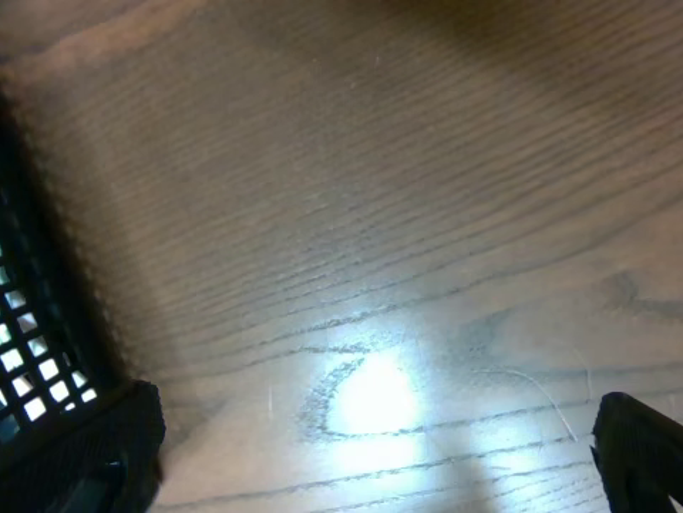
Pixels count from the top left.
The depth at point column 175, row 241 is 24.7 cm.
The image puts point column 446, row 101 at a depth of 20.4 cm.
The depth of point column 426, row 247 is 22.1 cm.
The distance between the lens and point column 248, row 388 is 25.9 cm.
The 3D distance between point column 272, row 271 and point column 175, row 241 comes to 5.4 cm.
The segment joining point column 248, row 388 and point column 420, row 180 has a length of 14.7 cm.
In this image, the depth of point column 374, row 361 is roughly 24.0 cm.
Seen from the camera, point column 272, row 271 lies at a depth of 24.0 cm.
